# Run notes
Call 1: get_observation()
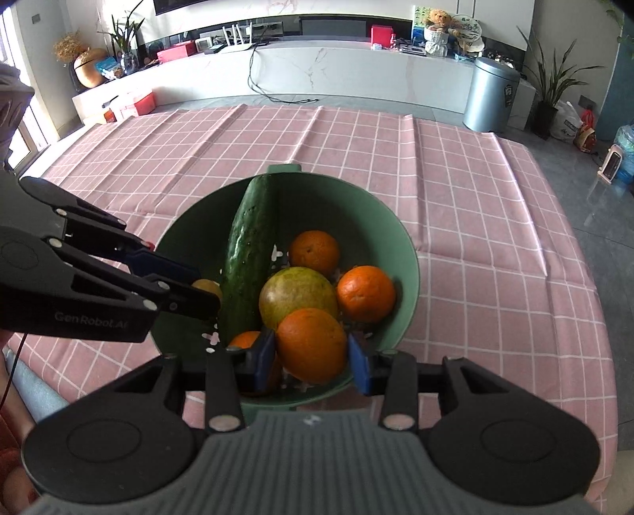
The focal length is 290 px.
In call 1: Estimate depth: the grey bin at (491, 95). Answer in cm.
104.8
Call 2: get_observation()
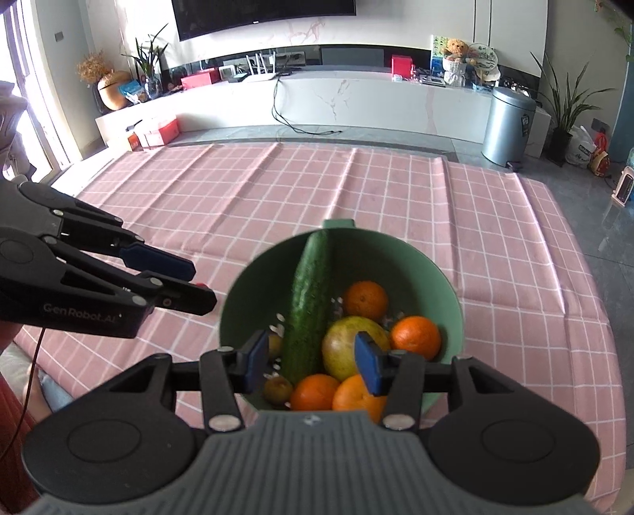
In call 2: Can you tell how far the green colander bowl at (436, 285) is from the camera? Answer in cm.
24.5
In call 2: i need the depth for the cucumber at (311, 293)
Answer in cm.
25.4
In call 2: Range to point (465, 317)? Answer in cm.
29.4
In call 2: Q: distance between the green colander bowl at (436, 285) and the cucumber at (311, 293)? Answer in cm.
11.0
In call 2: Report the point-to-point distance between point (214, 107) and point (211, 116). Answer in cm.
7.7
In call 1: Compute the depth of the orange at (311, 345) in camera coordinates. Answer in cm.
13.2
